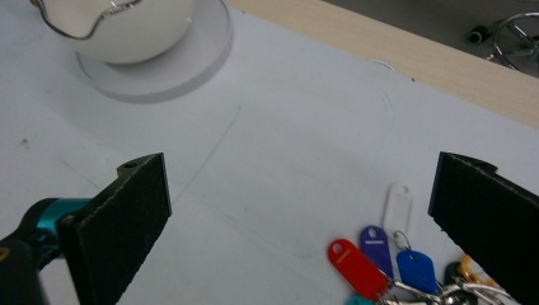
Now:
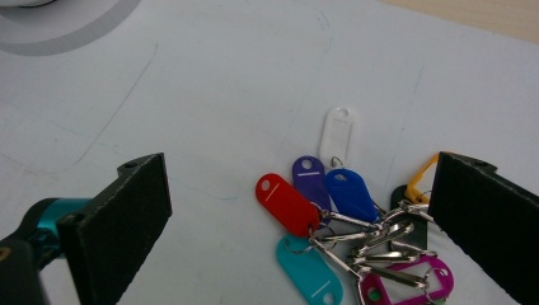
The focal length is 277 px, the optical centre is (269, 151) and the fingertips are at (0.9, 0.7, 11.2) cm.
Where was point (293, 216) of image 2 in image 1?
[362, 280]
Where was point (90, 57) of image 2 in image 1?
[180, 110]
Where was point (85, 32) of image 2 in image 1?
[179, 89]
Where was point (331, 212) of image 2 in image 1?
[396, 281]
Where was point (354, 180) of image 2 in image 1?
[423, 261]
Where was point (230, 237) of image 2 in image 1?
[305, 291]
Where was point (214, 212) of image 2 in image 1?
[290, 267]
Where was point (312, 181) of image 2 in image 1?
[377, 249]
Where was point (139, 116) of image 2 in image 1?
[223, 170]
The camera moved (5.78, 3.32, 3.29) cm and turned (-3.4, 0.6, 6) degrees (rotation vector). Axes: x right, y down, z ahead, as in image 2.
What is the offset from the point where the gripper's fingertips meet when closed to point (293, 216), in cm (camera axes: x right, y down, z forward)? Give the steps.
Same point in image 1: (362, 280)
Lens distortion: small
With the camera's turn undone = (362, 280) rotated by (3.4, -0.6, -6) degrees = (368, 250)
Shift in x = 368 - 293 = 75 px
Pixels from centre = 368 - 269 = 99 px
Depth = (focal length × move right - pixels from centre × move ahead) / shift = (277 × 5.78 - 99 × 3.29) / 75 = (1601.06 - 325.71) / 75 = 1275.35 / 75 = 17.0 cm
Right of the camera = (x - centre x) × depth / focal length = (293 - 269) × 17.0 / 277 = 1.5 cm
Down from the camera = (y - centre y) × depth / focal length = (216 - 151) × 17.0 / 277 = 4.0 cm
Offset = (right, down, depth) - fingertips = (1.5, 4.0, 17.0) - (0.9, 0.7, 11.2) = (0.6, 3.3, 5.8) cm
Between the fingers? no
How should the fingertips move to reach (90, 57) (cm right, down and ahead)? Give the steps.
Same point in image 1: (180, 110)
Lens distortion: small
With the camera's turn undone = (180, 110) rotated by (3.4, -0.6, -6) degrees = (171, 103)
Shift in x = 171 - 90 = 81 px
Pixels from centre = 171 - 269 = -98 px
Depth = (focal length × move right - pixels from centre × move ahead) / shift = (277 × 5.78 - (-98) × 3.29) / 81 = (1601.06 - (-322.42)) / 81 = 1923.48 / 81 = 23.7 cm
Right of the camera = (x - centre x) × depth / focal length = (90 - 269) × 23.7 / 277 = -15.3 cm
Down from the camera = (y - centre y) × depth / focal length = (57 - 151) × 23.7 / 277 = -8.0 cm
Offset = (right, down, depth) - fingertips = (-15.3, -8.0, 23.7) - (0.9, 0.7, 11.2) = (-16.2, -8.7, 12.5) cm
Between the fingers? no
